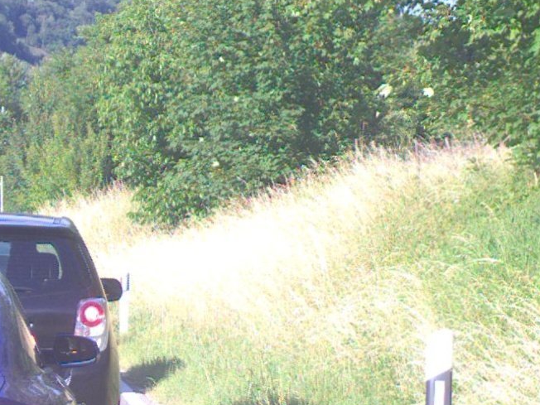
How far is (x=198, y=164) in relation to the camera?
70501 millimetres

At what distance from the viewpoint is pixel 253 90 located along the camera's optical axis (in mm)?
60829

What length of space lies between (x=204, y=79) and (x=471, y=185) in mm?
21666

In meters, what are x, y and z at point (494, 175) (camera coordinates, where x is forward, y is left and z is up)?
(41.55, -3.26, 0.40)

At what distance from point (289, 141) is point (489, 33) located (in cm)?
2857

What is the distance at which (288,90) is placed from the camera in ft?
199

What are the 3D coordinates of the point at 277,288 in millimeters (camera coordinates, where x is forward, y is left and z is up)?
(38926, -97, -1173)

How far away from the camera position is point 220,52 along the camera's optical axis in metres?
60.1

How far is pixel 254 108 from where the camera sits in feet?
198

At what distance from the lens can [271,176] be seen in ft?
199

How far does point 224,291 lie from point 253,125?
72.4 feet

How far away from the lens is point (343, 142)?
61.2 metres

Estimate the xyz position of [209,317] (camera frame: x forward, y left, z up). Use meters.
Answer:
(36.24, 0.77, -1.46)

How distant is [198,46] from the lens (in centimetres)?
6880

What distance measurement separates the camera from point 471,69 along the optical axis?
32.1 m
